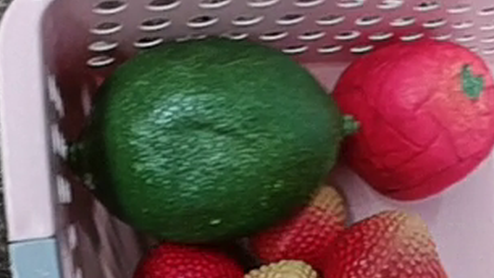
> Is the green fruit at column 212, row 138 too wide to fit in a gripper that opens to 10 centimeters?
nope
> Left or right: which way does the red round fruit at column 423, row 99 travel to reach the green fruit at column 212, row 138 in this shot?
left
